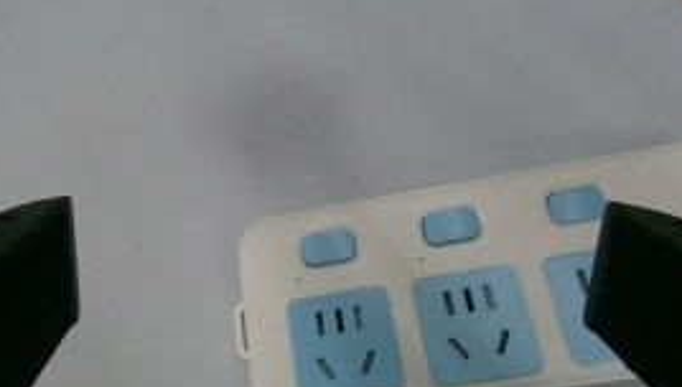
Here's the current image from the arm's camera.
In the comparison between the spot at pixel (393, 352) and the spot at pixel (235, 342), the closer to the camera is the spot at pixel (393, 352).
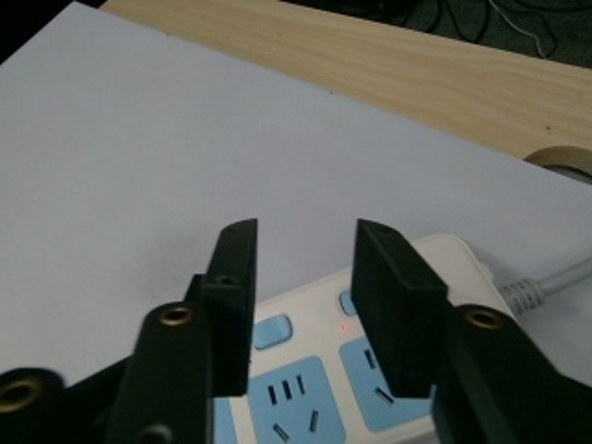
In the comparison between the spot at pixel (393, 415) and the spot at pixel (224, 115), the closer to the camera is the spot at pixel (393, 415).
